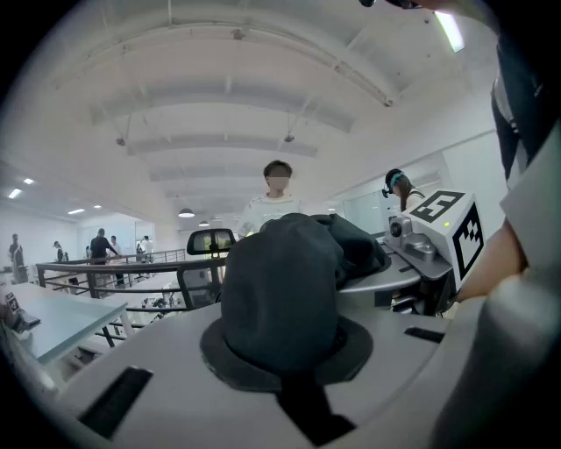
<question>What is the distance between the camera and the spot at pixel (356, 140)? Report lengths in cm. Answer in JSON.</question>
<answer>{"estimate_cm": 265.4}</answer>
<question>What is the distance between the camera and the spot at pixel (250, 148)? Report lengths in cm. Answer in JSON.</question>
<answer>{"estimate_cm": 332.2}</answer>
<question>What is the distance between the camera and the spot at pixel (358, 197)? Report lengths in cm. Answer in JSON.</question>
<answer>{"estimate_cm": 456.3}</answer>
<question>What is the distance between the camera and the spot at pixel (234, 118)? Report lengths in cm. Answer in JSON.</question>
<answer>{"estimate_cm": 239.2}</answer>
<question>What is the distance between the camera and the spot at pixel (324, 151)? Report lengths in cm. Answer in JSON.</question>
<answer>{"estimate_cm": 365.5}</answer>
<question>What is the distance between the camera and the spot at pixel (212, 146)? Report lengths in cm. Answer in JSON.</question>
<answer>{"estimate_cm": 296.2}</answer>
